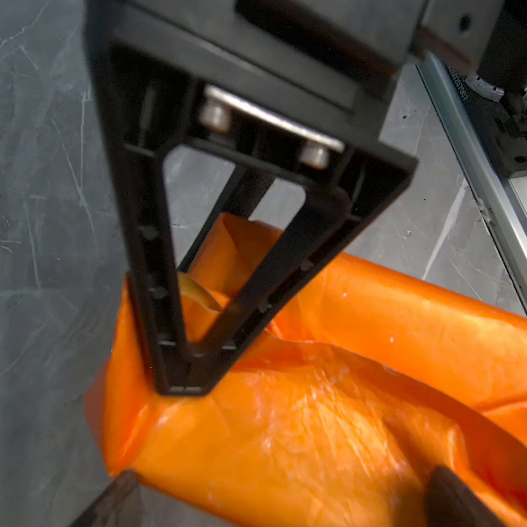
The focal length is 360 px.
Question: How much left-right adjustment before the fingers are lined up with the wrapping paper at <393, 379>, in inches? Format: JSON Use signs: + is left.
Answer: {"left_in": -1.3}

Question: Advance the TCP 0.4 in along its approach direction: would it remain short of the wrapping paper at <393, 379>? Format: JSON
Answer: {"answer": true}

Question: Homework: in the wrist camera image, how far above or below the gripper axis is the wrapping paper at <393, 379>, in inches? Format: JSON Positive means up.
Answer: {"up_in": 0.4}

